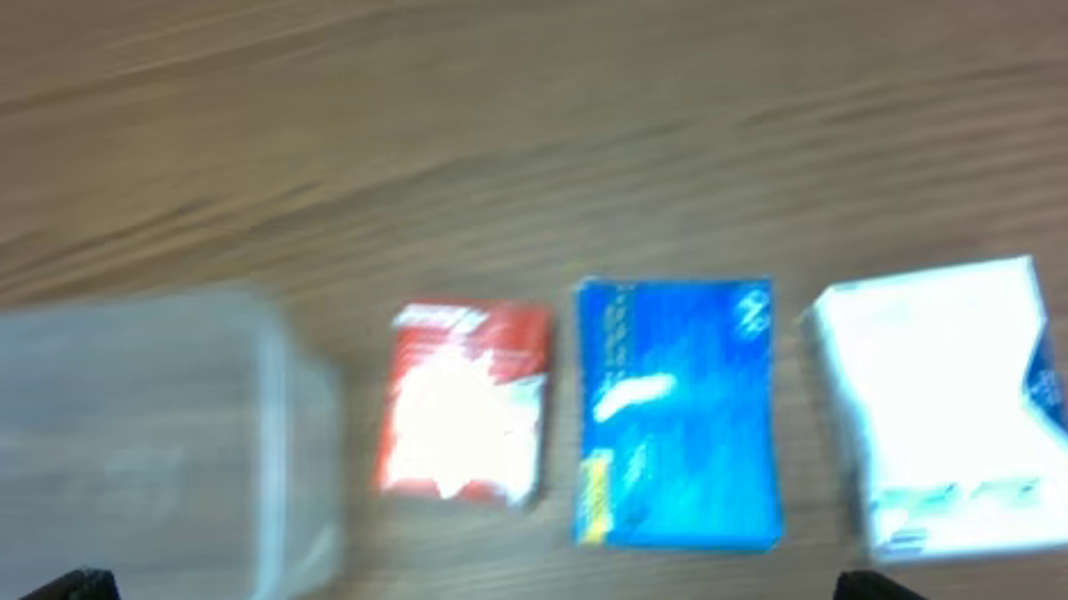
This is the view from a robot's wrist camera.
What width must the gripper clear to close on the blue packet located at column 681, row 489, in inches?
Maybe 3.0 in.
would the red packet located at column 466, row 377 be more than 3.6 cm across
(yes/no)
yes
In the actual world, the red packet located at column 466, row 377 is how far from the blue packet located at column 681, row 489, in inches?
Roughly 4.1 in.
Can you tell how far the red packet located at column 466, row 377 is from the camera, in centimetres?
Close to 33.3 cm.
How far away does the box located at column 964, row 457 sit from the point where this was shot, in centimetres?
It's 28.2 cm away.
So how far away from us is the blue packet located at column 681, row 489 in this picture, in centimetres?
It's about 30.6 cm away.
